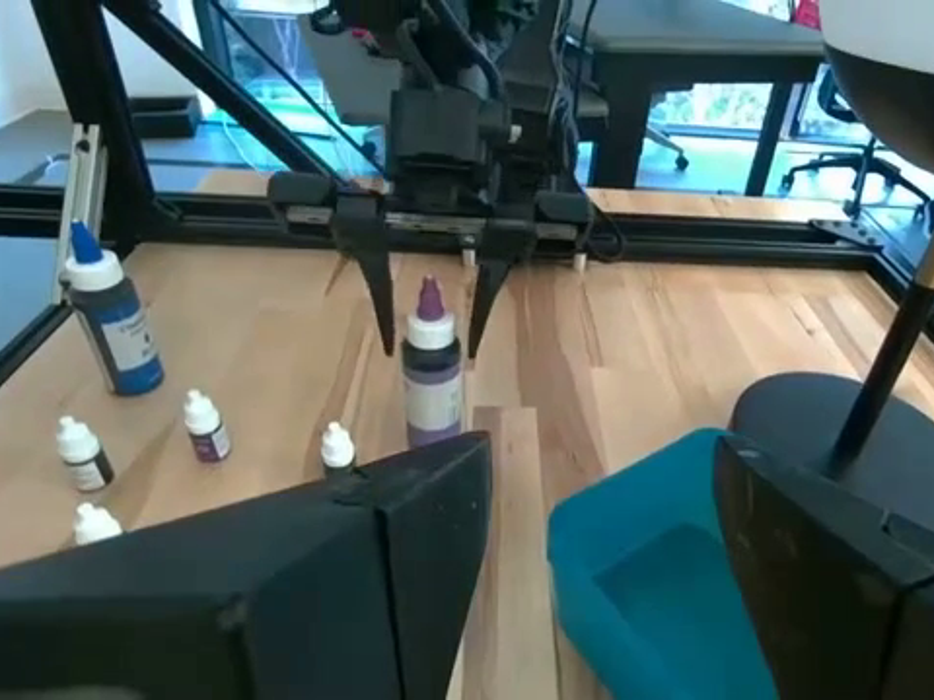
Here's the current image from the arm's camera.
How long is the blue-tipped bottle from one end to the other in cm? 10.9 cm.
